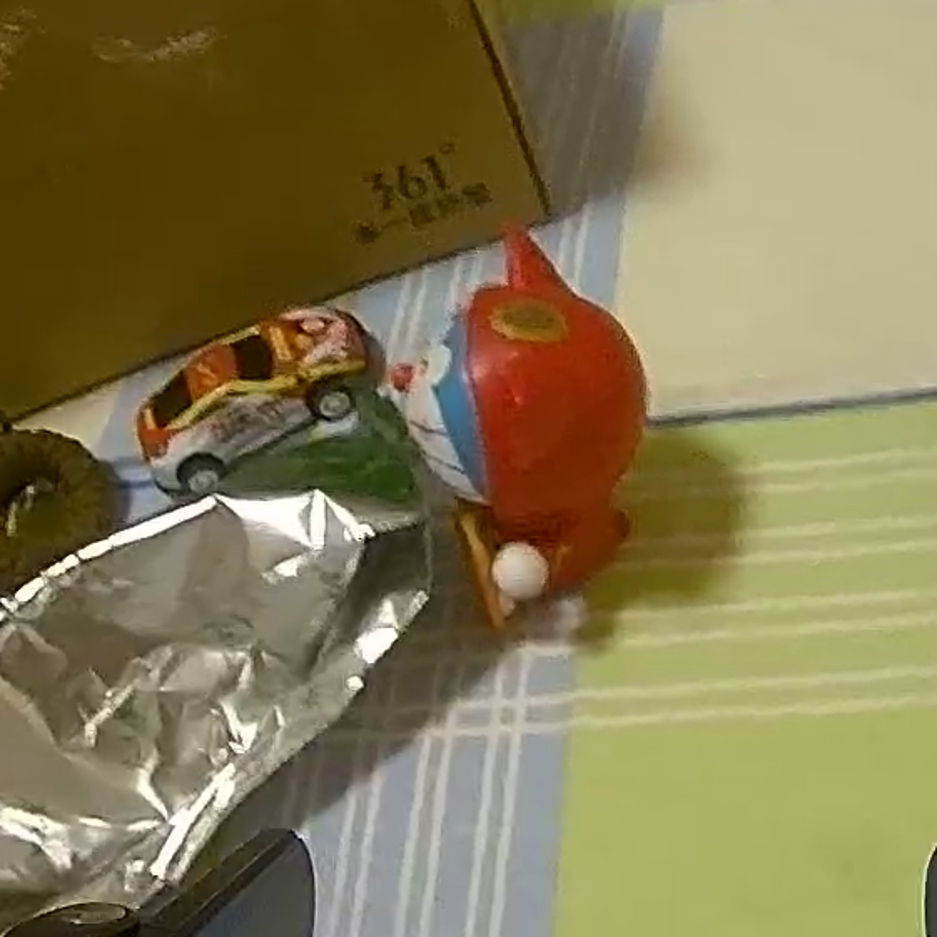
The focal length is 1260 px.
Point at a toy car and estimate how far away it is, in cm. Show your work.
Location: (246, 389)
Endpoints: (142, 452), (365, 334)
Size in the image = √((365 - 142)² + (452 - 334)²) = 252 px
Physical size ≈ 6.3 cm
Depth = focal length × physical size / size in the image = 1260 × 6.3 / 252 = 31.5 cm
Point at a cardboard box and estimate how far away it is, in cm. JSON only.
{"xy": [124, 57], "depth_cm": 25.4}
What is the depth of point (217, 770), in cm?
23.6
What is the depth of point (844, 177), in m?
0.312
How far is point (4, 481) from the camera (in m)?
0.295
